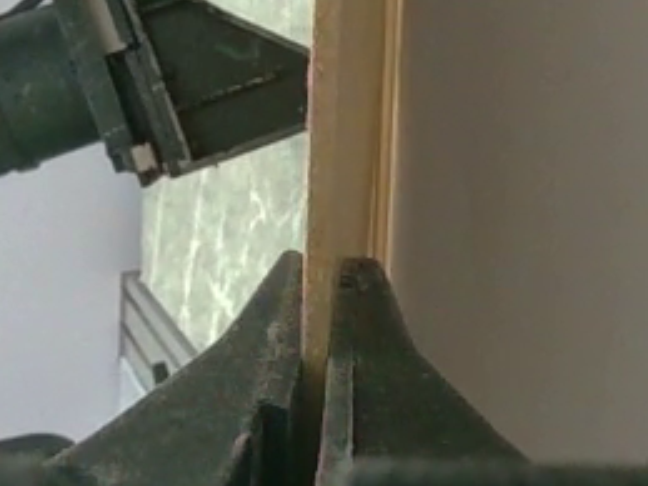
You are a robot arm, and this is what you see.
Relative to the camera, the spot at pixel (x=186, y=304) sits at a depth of 28.3 in.
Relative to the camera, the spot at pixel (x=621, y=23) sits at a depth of 10.5 in.
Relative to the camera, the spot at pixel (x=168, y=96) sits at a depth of 15.7 in.
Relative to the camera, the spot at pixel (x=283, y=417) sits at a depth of 3.7 in.
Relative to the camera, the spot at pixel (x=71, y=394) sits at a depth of 34.7 in.
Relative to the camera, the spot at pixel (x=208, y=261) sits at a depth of 26.2 in.
